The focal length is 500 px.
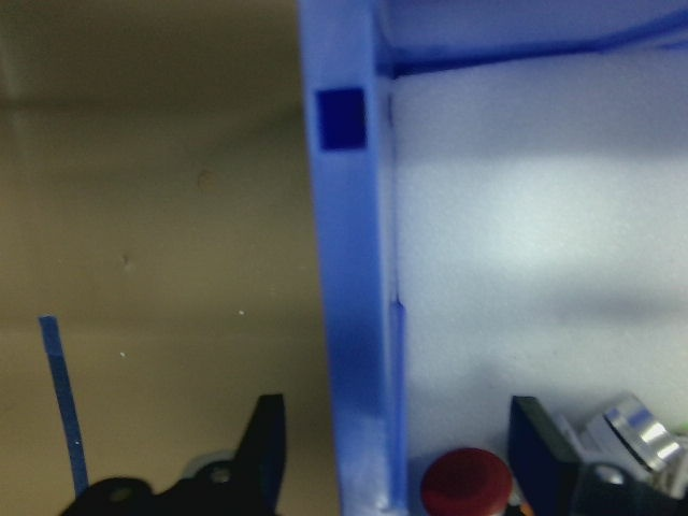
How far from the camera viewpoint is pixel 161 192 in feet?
0.72

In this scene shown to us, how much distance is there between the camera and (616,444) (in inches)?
7.92

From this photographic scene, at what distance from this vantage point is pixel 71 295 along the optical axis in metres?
0.24

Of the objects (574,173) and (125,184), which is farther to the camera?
(125,184)

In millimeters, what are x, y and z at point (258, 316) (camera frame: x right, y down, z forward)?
(-42, 27, 233)

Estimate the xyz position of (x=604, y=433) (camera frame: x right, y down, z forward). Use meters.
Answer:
(0.105, 0.072, 0.204)

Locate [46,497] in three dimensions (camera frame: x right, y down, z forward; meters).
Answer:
(-0.168, 0.133, 0.276)

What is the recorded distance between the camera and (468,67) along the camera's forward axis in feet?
0.61

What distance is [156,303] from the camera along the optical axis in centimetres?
23.6

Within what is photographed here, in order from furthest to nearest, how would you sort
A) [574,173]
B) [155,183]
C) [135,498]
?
[155,183] → [574,173] → [135,498]

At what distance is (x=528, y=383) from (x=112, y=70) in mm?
223

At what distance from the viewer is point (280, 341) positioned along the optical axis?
9.46 inches

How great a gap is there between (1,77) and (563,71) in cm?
23.0

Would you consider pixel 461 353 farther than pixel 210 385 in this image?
No

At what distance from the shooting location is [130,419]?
25.5cm

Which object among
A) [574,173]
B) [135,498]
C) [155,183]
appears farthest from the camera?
[155,183]

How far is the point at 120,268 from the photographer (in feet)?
0.76

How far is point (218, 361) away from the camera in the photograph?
0.24 m

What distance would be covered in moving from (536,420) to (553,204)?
97 millimetres

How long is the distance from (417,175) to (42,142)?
164 mm

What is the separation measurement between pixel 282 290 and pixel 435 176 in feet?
0.28

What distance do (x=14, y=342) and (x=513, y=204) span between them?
247mm

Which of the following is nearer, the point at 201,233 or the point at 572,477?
the point at 572,477
